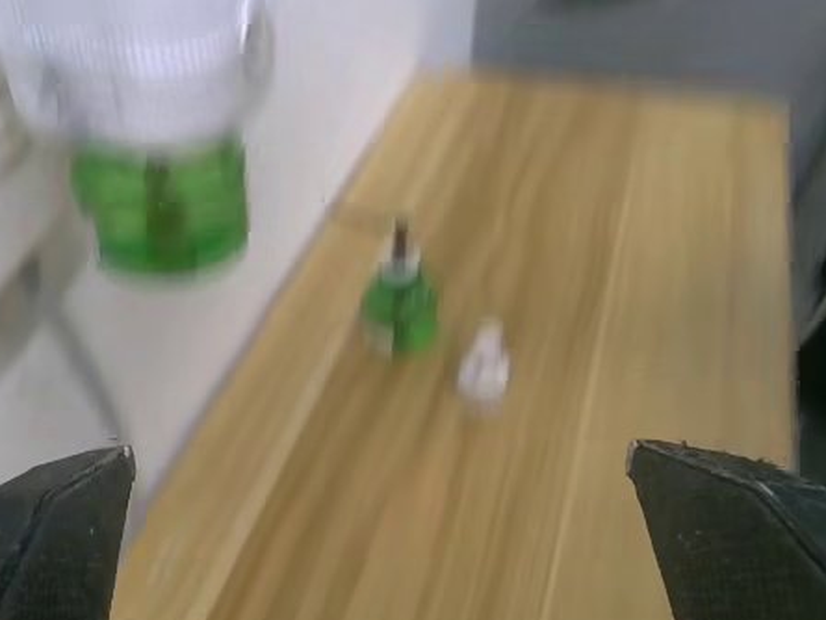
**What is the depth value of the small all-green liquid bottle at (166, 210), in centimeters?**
16.3

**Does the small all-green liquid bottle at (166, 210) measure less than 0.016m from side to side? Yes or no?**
no

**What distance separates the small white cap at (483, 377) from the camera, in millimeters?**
373

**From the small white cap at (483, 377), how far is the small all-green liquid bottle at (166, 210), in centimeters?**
24.2

